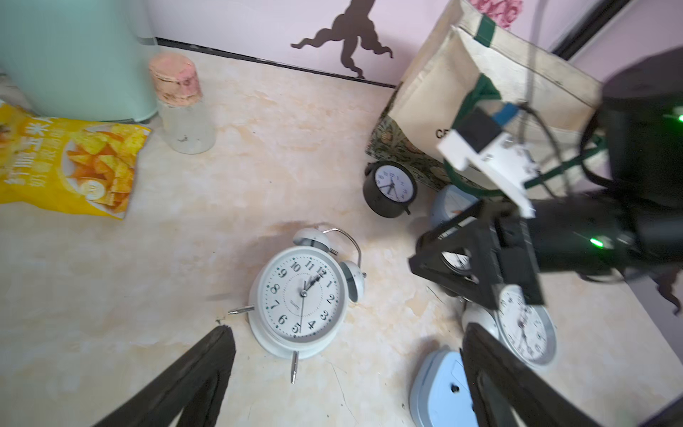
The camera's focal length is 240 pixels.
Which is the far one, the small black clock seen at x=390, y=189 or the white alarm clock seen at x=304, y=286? From the camera's viewpoint, the farther of the small black clock seen at x=390, y=189 and the white alarm clock seen at x=304, y=286 is the small black clock.
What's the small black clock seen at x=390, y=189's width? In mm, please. The breadth of the small black clock seen at x=390, y=189 is about 93 mm.
